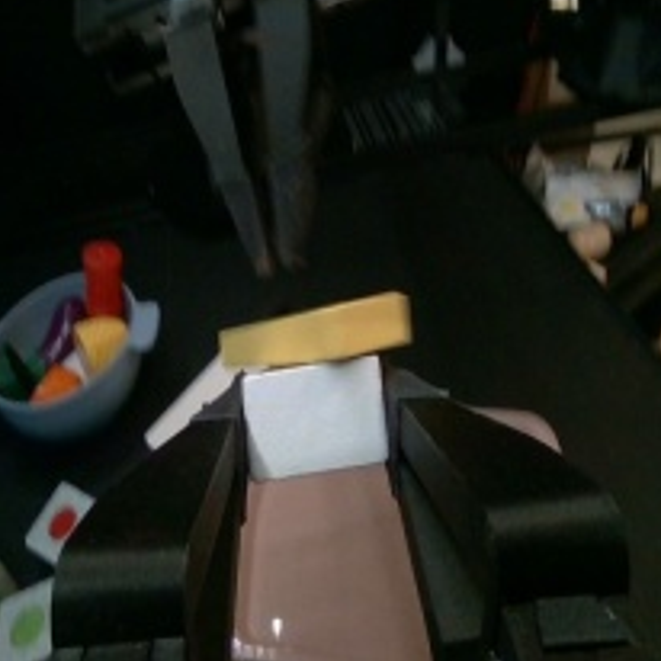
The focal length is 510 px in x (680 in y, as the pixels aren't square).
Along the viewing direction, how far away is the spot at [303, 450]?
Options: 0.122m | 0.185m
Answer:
0.122m
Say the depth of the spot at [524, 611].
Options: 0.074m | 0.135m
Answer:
0.074m
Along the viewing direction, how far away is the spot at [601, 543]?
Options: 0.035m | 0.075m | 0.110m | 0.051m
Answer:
0.075m
